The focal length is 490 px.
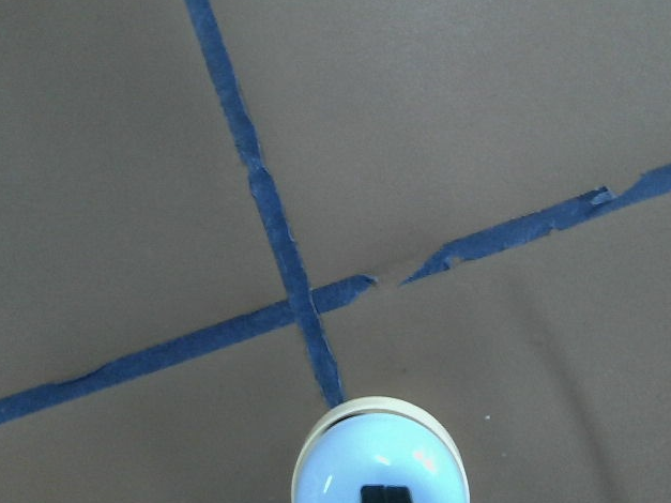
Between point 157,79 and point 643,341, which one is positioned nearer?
point 643,341

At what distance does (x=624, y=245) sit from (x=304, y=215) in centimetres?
12.4

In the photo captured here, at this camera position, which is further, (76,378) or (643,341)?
(76,378)

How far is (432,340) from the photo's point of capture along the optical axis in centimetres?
19.3

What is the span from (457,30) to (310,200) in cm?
9.1

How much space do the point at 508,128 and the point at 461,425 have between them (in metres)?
0.117

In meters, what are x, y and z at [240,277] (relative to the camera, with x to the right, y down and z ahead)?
(-0.039, 0.011, 0.202)

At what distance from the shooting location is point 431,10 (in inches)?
7.92

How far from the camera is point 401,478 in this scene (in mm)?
161

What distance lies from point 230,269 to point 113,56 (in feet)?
0.350

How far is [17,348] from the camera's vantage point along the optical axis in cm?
21.0

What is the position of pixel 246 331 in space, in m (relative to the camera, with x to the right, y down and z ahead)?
(-0.036, 0.032, 0.201)

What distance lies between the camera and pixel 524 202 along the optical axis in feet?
0.631

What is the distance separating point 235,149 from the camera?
0.206 meters

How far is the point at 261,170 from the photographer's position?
20.4 centimetres

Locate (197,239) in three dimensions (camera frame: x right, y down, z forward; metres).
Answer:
(-0.057, -0.005, 0.205)

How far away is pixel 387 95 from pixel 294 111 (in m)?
0.039

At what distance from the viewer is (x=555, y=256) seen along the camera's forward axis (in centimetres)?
19.0

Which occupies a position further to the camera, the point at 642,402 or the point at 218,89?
the point at 218,89

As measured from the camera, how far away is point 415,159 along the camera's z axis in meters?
0.198

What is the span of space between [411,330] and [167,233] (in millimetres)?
108
